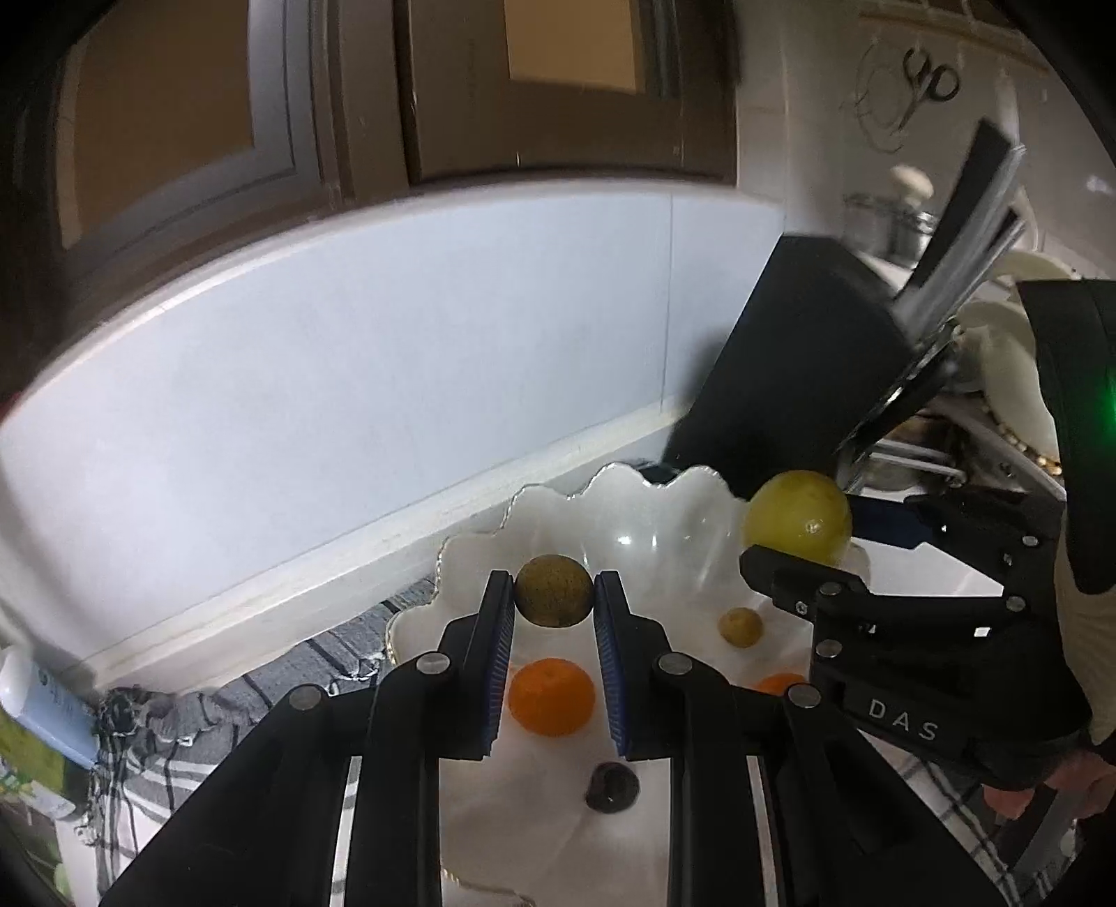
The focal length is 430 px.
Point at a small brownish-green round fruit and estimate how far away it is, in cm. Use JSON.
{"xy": [555, 591], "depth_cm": 11.3}
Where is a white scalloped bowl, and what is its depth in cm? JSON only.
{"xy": [628, 503], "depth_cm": 29.1}
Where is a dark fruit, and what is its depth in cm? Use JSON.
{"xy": [612, 787], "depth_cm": 16.8}
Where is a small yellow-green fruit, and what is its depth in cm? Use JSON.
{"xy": [741, 626], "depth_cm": 23.6}
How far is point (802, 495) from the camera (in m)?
0.143
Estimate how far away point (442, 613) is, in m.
0.227
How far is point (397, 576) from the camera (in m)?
0.288
